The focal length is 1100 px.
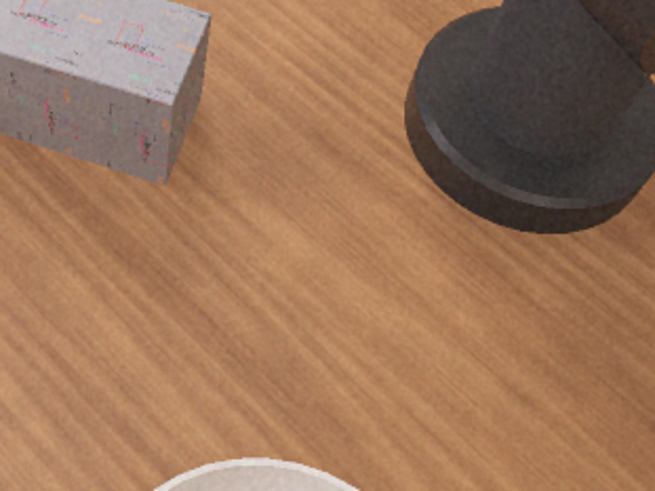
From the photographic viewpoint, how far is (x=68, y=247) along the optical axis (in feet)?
1.870

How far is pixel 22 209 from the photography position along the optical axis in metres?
0.576

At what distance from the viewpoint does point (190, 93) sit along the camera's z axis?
58.1 cm

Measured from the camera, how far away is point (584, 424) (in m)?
0.575

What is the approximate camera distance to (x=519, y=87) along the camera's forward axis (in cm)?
57.5

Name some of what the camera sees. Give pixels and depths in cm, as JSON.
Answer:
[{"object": "box", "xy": [81, 68], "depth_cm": 53.4}]

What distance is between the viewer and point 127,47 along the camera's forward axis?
0.545 meters
